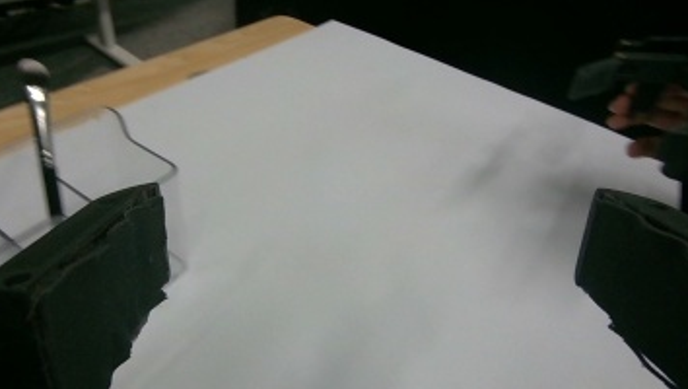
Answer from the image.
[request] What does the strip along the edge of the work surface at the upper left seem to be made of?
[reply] It seems to be made of light-coloured wood.
[request] Between the spot at (335, 368) and the spot at (41, 137), which is further from where the shot was taken?
[reply] the spot at (335, 368)
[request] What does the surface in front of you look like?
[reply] It is a mostly bare white tabletop or sheet, with a strip of light wood showing along its far left edge.
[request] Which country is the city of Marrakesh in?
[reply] Morocco
[request] camera to the spot at (482, 382) distance pls
Answer in millimeters. Roughly is fine.
[reply] about 262 millimeters
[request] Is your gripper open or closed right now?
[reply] It is open, with a wide gap between its two dark fingers.
